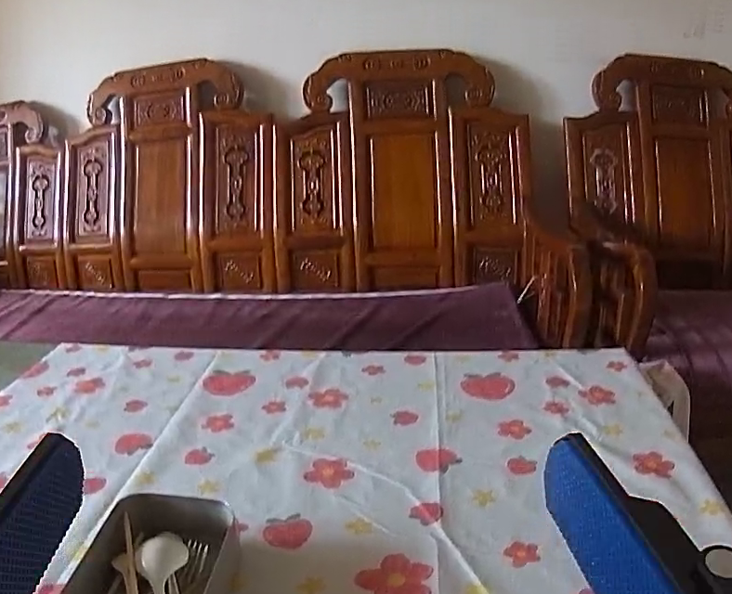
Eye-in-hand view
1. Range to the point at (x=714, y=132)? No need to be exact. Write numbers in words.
Five feet
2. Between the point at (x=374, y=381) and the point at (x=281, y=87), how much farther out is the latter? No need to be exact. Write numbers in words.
Two feet
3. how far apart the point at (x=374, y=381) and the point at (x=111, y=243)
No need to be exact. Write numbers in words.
Four feet
